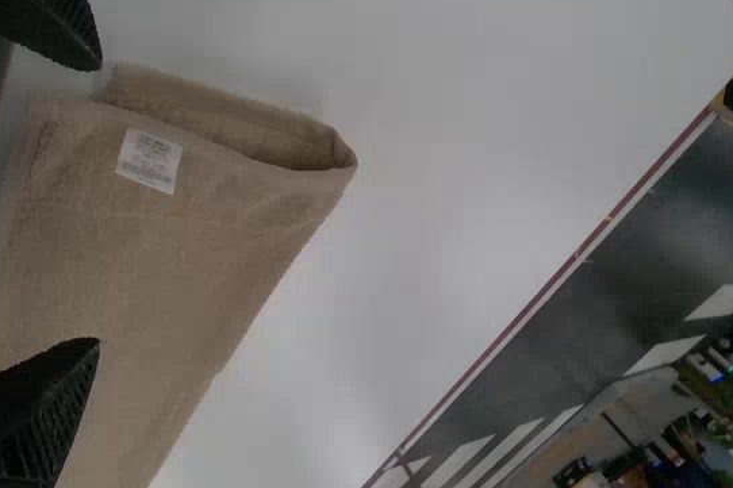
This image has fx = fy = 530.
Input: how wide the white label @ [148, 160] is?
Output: 0.029 m
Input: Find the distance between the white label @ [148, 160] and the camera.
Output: 0.260 m
